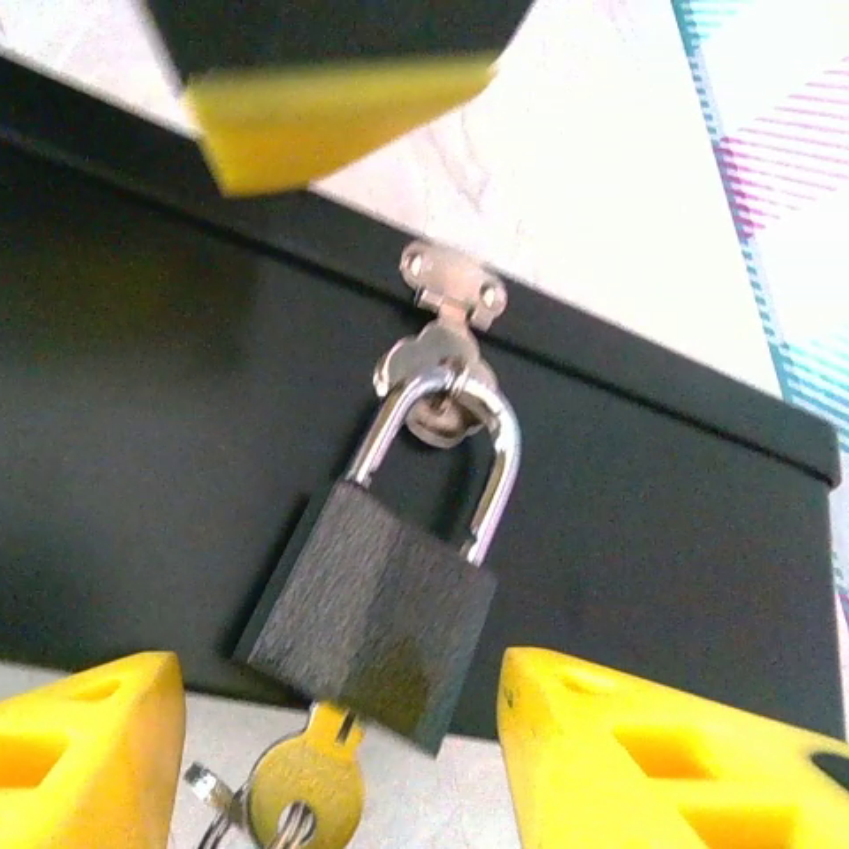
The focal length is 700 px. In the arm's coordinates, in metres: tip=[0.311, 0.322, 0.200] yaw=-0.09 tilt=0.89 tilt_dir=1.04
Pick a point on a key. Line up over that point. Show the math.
Key: at (303, 779)
Spot straight below the gripper: (306, 686)
Offset right in the image ≈ 0.000 m
Offset up in the image ≈ -0.012 m
Image right, in the arm's axes = (cos(yaw), sin(yaw)) = (cos(-0.09), sin(-0.09)) = (0.996, -0.090)
Image up, in the arm's axes = (-sin(yaw), cos(yaw)) = (0.090, 0.996)
Move = offset right · image right + offset up · image up = 0.000 · (0.996, -0.090) + (-0.012) · (0.090, 0.996) = (-0.001, -0.012) m
Target = tip + move = (0.311, 0.322) + (-0.001, -0.012) = (0.310, 0.310) m
Distance to move = √((-0.001)² + (-0.012)²) = 0.012 m
Lined up already (within 0.02 m)? 0.012 < 0.02, so yes
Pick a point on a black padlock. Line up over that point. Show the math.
Black padlock: at (374, 611)
Spot straight below the gripper: (306, 686)
Offset right in the image ≈ 0.012 m
Offset up in the image ≈ 0.011 m
Image right, in the arm's axes = (cos(yaw), sin(yaw)) = (cos(-0.09), sin(-0.09)) = (0.996, -0.090)
Image up, in the arm's axes = (-sin(yaw), cos(yaw)) = (0.090, 0.996)
Move = offset right · image right + offset up · image up = 0.012 · (0.996, -0.090) + 0.011 · (0.090, 0.996) = (0.013, 0.010) m
Target = tip + move = (0.311, 0.322) + (0.013, 0.010) = (0.324, 0.332) m
Distance to move = √(0.013² + 0.010²) = 0.016 m
Lined up already (within 0.02 m)? 0.016 < 0.02, so yes
